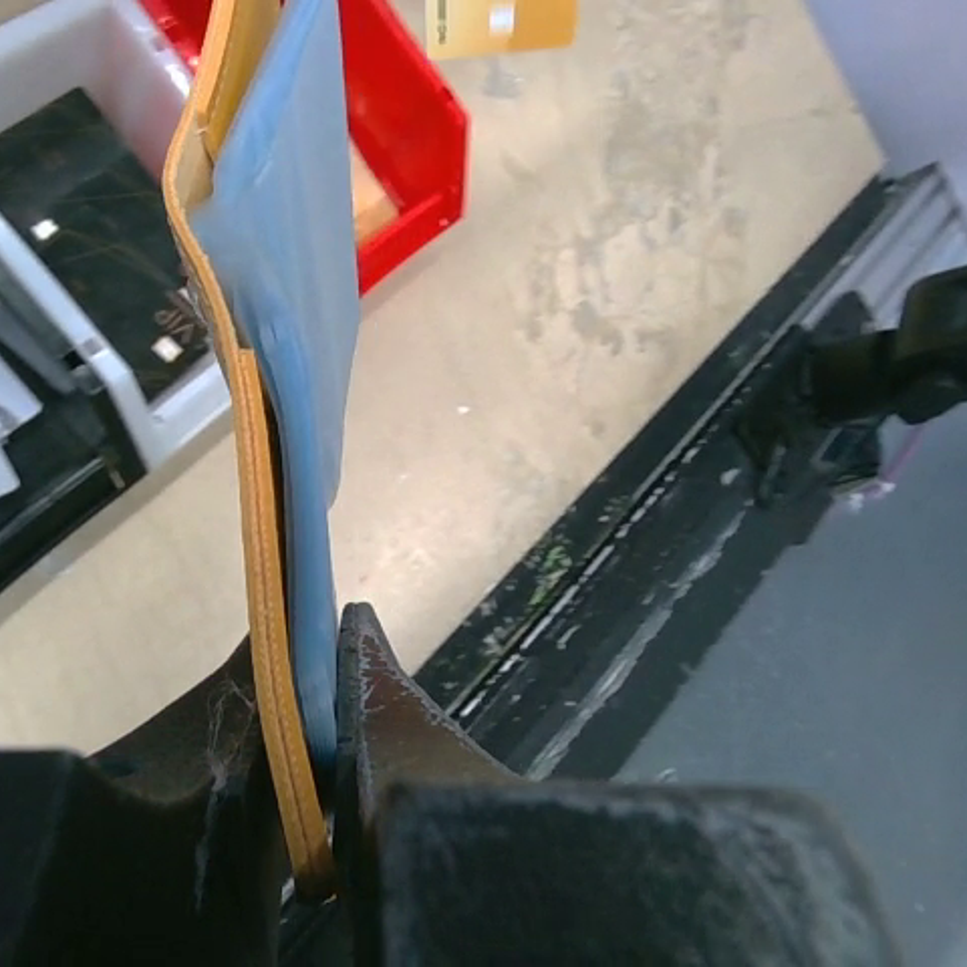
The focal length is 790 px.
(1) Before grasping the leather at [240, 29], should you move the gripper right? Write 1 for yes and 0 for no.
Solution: 0
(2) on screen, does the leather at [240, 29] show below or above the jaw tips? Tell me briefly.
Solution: The leather at [240, 29] appears above the jaw tips in the image.
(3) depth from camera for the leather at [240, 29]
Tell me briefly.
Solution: The depth at the leather at [240, 29] is 114 mm.
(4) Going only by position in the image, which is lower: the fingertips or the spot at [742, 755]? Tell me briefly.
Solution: In the image, the spot at [742, 755] appears lower than the fingertips.
